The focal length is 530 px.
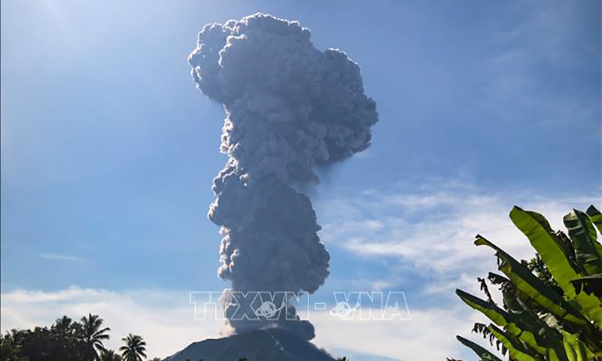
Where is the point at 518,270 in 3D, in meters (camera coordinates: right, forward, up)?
(3.52, 8.66, -1.46)

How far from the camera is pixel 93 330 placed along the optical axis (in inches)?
2574

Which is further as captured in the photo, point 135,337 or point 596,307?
point 135,337

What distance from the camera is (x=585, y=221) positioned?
8.02m

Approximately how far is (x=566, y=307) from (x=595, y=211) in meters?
1.60

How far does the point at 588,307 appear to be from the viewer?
24.9ft

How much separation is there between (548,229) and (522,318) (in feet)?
5.22

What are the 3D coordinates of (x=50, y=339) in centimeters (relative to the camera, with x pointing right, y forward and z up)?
(-2620, 5578, -1661)

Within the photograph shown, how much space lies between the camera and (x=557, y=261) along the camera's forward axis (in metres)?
7.79

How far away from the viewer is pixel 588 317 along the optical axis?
25.6 feet

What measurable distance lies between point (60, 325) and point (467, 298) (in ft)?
209

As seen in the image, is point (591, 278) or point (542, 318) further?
point (542, 318)

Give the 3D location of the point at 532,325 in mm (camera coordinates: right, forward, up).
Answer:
(3674, 8484, -2300)

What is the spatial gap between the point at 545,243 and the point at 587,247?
606 mm

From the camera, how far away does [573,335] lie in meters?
7.65

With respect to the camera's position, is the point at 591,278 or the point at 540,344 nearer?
the point at 591,278

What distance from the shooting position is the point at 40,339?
55.0 meters

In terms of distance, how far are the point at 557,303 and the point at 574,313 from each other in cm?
40

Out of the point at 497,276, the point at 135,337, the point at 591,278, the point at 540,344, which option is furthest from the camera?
the point at 135,337

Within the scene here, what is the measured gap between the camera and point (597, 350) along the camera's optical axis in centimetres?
800

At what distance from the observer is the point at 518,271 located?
866 cm

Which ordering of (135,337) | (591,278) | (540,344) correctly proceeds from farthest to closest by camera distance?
(135,337), (540,344), (591,278)

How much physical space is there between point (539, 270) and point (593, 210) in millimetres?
10942
